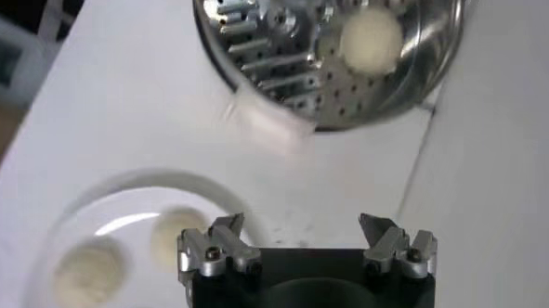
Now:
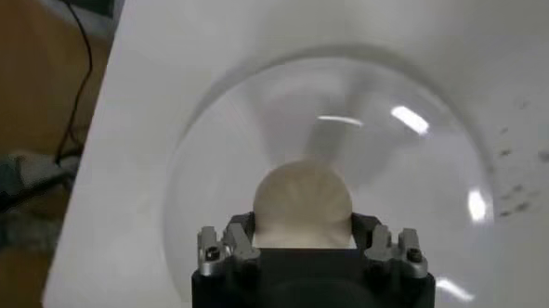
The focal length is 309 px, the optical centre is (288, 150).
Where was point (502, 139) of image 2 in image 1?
[275, 234]
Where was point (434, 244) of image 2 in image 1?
hidden
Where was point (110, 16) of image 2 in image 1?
[4, 85]
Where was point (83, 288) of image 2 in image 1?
out of view
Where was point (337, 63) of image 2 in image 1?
[165, 190]
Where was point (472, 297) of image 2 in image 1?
out of view
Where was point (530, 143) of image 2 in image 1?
[293, 236]
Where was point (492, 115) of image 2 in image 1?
[269, 219]
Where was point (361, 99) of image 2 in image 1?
[183, 210]
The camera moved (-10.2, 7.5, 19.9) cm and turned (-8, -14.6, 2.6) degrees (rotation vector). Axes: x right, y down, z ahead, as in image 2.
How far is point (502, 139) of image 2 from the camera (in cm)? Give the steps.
Match in image 1: (275, 234)
Lens distortion: small
Without the rotation = (275, 234) rotated by (8, 14.6, -2.6) degrees = (357, 189)
Shift in x = 357 - 502 = -145 px
Pixels from centre = 357 - 288 = 69 px
Depth = (focal length * move right - pixels from centre * move ahead) / shift = (309 * (-10.2) - 69 * 19.9) / (-145) = (-3151.8 - 1373.1) / (-145) = -4524.9 / (-145) = 31.2 cm
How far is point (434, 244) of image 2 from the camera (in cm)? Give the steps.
Match in image 1: hidden, so can't triangulate
Depth: about 31.3 cm
